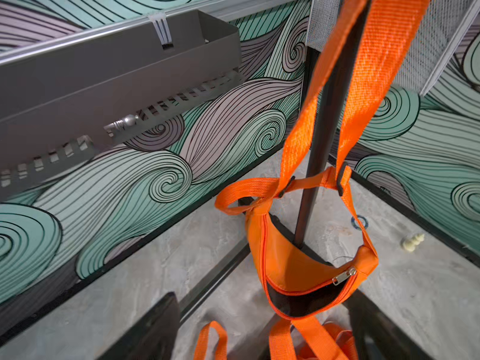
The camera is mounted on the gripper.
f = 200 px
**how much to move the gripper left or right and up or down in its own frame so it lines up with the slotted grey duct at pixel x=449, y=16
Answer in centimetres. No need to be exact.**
26 centimetres right; 16 centimetres up.

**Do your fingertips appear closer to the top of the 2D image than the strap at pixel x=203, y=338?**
Yes.

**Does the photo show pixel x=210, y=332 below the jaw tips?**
Yes.

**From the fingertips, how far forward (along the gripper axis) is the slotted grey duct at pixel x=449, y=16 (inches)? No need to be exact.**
11 inches.

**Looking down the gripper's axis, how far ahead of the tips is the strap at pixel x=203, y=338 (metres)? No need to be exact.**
0.15 metres.

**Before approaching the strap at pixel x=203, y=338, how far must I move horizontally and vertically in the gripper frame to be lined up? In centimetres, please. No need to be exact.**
11 centimetres left; 32 centimetres down.

